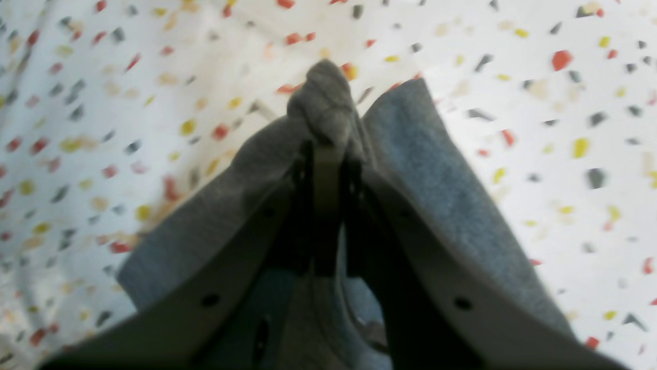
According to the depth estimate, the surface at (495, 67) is 8.3 inches from the camera.
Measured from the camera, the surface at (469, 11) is 8.3 inches away.
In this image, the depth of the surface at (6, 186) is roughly 9.7 inches.
